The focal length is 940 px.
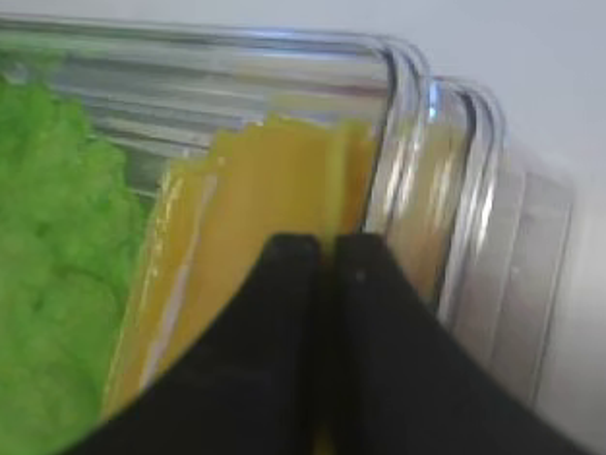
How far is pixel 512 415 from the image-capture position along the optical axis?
3.05 inches

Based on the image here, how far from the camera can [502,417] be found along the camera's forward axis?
7.7cm

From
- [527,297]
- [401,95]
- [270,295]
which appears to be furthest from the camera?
[527,297]

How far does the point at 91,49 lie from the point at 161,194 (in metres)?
0.04

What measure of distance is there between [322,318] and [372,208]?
0.083 ft

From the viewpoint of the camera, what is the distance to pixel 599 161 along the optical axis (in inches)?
7.26

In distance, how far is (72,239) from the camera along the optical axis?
0.23 metres

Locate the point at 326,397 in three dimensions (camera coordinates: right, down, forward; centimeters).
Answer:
(0.3, 2.1, 12.0)

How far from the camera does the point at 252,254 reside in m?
0.18

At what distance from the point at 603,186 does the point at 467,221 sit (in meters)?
0.05

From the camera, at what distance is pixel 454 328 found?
15.3 cm

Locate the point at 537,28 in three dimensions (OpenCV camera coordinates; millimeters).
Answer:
(50, -42, 197)

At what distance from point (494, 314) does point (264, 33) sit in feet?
0.37

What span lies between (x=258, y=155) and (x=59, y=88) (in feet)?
0.24

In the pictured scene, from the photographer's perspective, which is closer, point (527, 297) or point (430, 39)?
point (527, 297)

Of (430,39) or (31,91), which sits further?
(31,91)

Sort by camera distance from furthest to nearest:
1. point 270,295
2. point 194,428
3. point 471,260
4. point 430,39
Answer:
point 430,39
point 471,260
point 270,295
point 194,428

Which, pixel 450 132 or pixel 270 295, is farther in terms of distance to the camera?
pixel 450 132

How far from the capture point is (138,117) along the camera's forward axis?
0.22 metres

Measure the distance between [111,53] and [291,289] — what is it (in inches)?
5.35

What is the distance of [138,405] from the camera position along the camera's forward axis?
0.08 meters

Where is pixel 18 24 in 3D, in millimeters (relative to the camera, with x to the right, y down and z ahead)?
(-74, -53, 243)

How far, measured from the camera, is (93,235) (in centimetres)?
22.9
